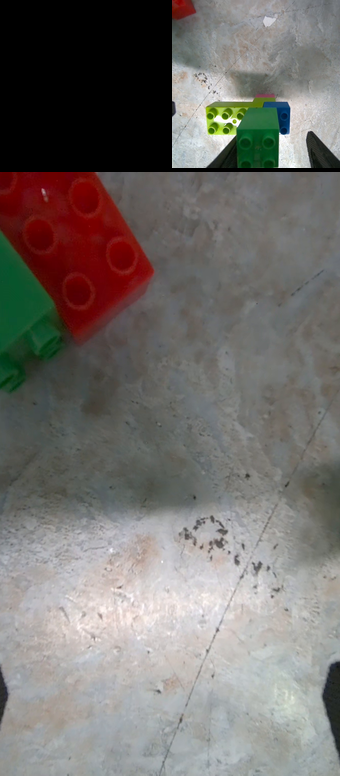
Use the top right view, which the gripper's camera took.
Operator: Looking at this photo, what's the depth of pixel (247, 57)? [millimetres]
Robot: 159 mm
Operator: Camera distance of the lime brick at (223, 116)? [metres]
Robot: 0.117 m
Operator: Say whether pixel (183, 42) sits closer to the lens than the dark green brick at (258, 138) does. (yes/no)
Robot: no
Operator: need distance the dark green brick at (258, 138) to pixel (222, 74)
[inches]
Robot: 4.9 in
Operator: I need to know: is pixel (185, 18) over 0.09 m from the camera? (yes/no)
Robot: yes
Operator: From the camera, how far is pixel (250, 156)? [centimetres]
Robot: 7.0 cm
